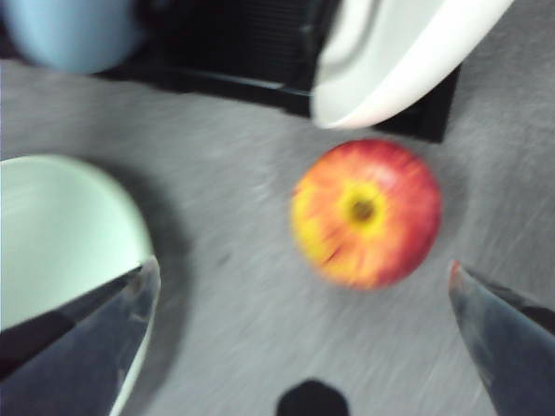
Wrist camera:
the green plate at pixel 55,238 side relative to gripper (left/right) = left
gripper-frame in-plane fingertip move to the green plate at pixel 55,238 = left: 0.164 m / down: 0.056 m
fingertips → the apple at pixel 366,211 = 0.058 m
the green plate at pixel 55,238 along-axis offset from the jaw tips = 0.133 m
